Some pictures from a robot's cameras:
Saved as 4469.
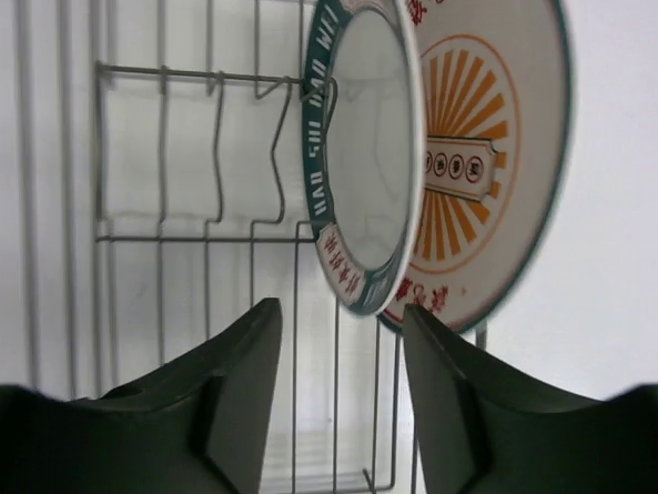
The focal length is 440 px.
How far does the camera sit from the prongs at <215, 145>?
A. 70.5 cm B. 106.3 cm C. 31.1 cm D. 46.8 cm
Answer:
C.
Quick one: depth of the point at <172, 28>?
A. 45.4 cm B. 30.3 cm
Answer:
B.
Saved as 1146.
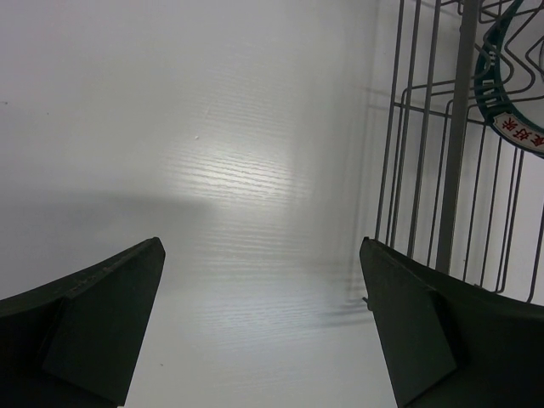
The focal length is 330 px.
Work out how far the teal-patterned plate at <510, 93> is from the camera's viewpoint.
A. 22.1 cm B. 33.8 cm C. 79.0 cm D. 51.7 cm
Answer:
B.
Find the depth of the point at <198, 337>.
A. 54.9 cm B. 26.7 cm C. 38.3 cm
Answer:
B.
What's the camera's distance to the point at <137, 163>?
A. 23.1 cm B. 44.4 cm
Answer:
A.
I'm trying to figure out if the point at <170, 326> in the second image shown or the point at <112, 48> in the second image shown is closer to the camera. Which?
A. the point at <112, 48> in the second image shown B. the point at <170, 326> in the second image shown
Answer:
A.
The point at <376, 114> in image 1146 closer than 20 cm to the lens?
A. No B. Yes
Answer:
A.
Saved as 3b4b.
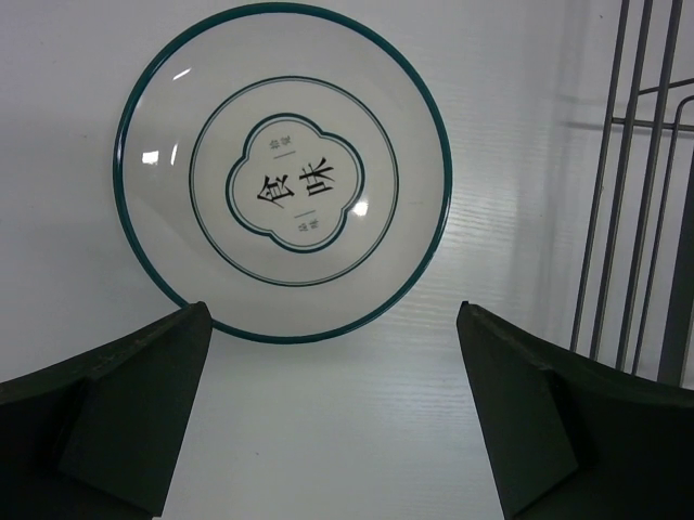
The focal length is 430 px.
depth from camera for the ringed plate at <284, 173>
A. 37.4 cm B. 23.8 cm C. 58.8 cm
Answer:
B.
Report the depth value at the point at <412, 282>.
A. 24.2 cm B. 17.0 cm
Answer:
A.
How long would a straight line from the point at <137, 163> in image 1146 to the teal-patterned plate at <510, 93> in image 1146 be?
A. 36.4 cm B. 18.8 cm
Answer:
A.
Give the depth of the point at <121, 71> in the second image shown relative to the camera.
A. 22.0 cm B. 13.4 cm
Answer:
A.
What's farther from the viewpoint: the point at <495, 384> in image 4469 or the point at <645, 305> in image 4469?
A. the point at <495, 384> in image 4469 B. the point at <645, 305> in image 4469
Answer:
B.
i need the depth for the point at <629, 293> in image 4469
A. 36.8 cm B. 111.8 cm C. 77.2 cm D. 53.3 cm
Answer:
A.
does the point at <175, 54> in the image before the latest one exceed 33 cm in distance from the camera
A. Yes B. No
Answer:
B.
